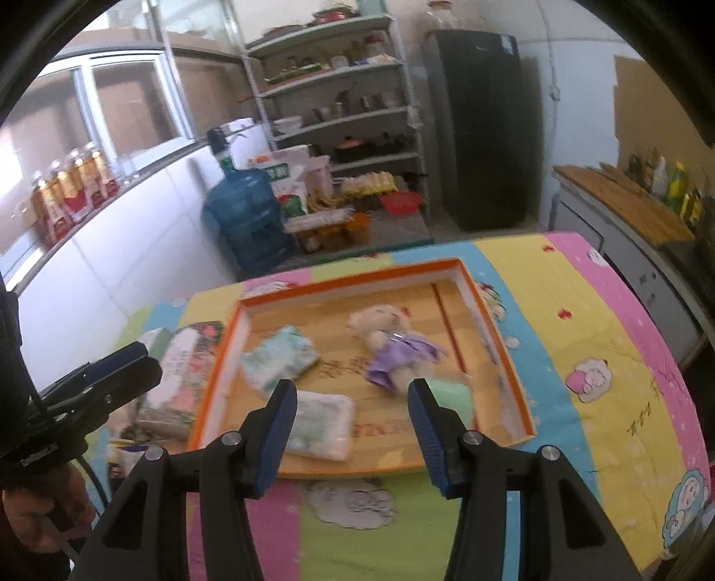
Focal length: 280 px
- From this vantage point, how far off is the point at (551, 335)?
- Roughly 0.242 meters.
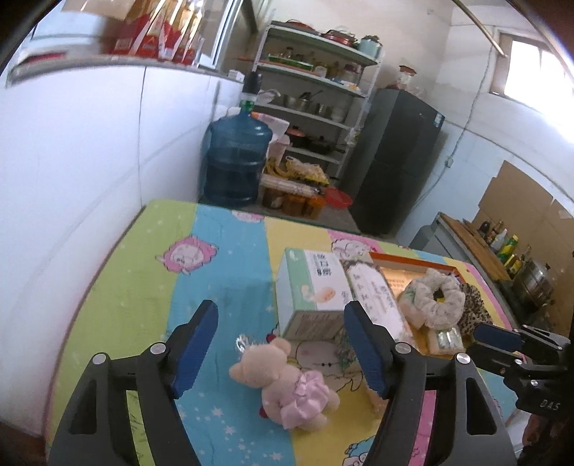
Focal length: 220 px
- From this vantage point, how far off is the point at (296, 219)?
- Roughly 1.024 meters.
